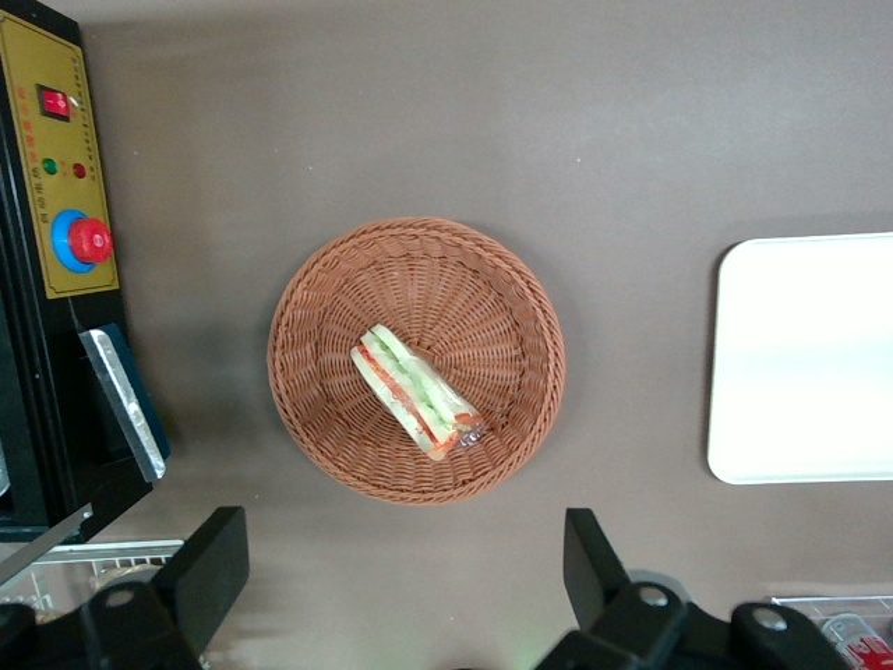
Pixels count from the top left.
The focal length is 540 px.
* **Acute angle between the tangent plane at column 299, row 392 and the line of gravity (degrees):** 28 degrees
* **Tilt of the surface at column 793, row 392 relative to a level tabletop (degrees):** 1 degree
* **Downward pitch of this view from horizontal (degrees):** 77 degrees
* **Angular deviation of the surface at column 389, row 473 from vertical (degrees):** 35 degrees
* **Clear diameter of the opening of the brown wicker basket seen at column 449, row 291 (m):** 0.275 m
